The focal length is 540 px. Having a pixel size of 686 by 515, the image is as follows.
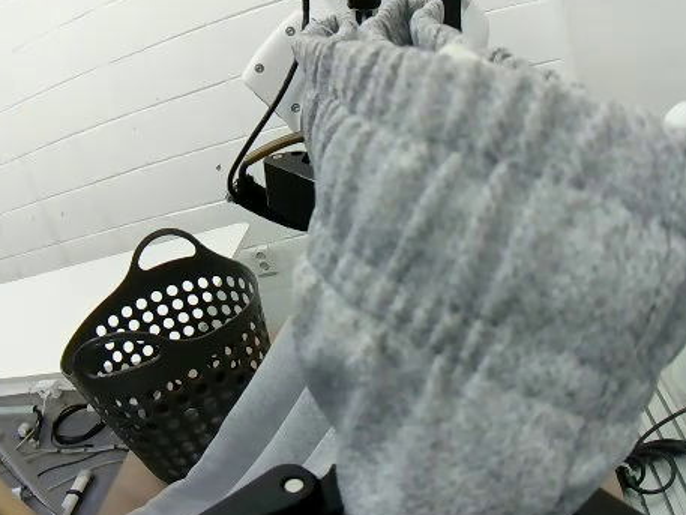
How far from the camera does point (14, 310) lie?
4.151 ft

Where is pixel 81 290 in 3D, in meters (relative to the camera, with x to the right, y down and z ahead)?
(-0.657, 0.089, 1.259)

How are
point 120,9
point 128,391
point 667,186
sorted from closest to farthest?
point 667,186 < point 128,391 < point 120,9

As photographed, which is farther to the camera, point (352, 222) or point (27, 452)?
point (27, 452)

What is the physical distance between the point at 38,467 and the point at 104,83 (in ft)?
5.134

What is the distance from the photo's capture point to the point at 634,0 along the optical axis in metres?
1.389

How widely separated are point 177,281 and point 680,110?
2.288 feet

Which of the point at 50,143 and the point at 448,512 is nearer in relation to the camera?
the point at 448,512

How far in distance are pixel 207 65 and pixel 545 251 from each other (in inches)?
66.41

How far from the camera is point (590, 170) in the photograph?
5.9 centimetres

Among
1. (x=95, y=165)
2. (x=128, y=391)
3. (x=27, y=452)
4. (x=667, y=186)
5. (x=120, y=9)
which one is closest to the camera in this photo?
(x=667, y=186)

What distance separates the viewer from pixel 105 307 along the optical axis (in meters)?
0.680

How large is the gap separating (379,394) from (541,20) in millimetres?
1708

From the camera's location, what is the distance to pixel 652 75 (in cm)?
148.8

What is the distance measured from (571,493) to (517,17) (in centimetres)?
169.7

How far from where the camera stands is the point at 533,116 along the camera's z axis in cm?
6.0

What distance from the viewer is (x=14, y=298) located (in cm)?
133.3

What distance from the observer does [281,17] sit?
4.971 feet

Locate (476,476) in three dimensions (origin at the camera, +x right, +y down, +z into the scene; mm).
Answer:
(18, 29, 67)

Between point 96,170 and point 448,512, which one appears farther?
point 96,170

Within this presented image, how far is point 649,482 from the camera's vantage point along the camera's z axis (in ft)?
1.851

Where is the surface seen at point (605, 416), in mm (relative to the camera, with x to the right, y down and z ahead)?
(35, 21, 64)

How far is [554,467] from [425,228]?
36mm
